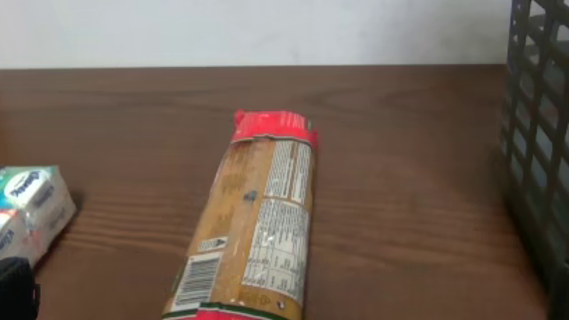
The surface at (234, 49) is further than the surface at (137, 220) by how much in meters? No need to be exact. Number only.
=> 0.23
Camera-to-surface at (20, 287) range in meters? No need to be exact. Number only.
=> 0.07
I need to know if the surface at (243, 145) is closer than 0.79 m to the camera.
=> yes
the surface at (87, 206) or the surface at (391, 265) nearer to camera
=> surface at (391, 265)
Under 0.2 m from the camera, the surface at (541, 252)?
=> no
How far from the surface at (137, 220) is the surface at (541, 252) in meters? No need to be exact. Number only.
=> 0.30
